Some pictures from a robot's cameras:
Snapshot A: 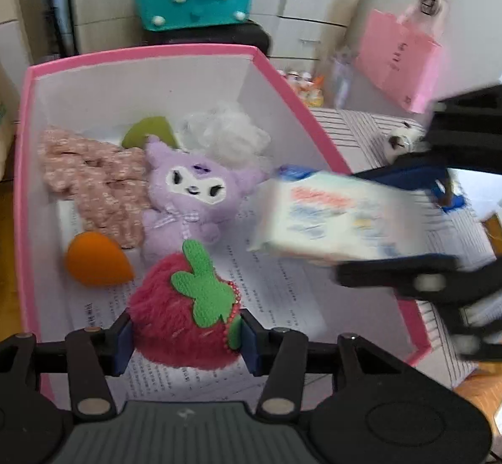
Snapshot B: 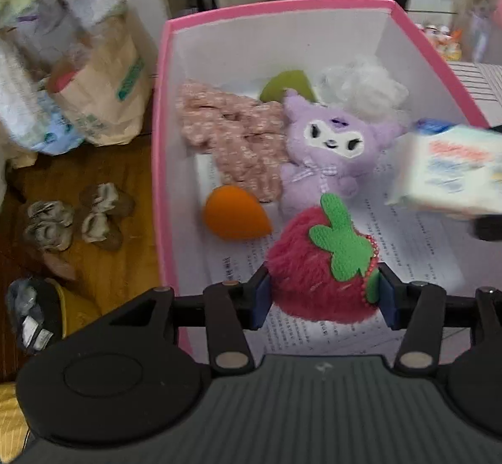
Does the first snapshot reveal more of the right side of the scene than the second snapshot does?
yes
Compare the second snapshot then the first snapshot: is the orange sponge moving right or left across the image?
left
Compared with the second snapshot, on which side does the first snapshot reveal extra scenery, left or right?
right
